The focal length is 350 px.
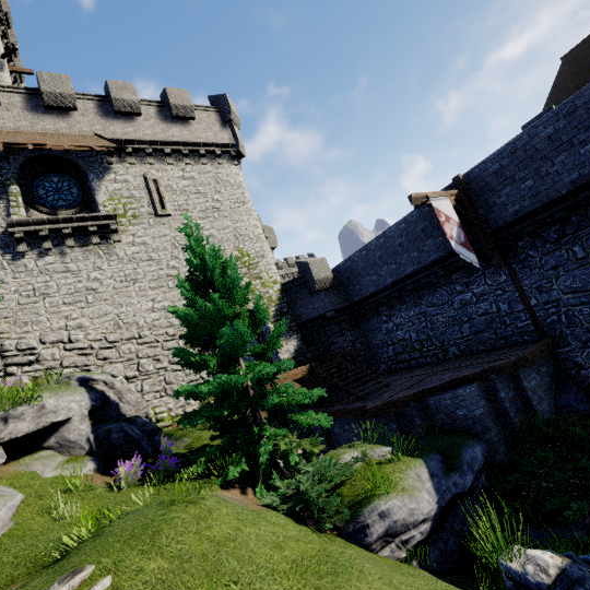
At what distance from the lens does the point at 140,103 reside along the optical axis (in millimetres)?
19912

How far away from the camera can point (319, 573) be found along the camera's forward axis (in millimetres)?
5139

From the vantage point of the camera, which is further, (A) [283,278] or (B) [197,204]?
(A) [283,278]

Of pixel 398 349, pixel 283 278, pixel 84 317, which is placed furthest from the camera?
pixel 283 278

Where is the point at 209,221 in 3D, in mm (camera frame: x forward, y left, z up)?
(19981, 4811, 4178)

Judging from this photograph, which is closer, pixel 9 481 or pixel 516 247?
pixel 9 481

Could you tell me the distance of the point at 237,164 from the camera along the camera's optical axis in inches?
872

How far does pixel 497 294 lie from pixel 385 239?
5923 millimetres

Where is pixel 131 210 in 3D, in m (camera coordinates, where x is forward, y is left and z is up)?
(18.18, 8.29, 4.33)

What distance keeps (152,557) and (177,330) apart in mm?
13219

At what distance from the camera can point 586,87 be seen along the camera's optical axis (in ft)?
33.1

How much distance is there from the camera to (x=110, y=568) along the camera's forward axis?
179 inches

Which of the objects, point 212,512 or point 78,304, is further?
point 78,304

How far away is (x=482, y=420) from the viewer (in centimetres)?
1102

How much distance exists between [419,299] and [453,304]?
6.23 feet

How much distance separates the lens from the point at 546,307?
12550mm

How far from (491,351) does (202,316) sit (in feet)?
38.4

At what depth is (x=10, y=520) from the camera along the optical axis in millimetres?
6375

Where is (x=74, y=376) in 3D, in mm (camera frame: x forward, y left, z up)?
(11152, 6829, -2529)

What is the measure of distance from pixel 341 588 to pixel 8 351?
47.9 ft

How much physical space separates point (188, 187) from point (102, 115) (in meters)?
5.40

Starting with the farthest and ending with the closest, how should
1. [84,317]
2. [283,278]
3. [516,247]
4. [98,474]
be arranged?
[283,278], [84,317], [516,247], [98,474]

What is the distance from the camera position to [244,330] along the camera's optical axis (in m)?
9.08
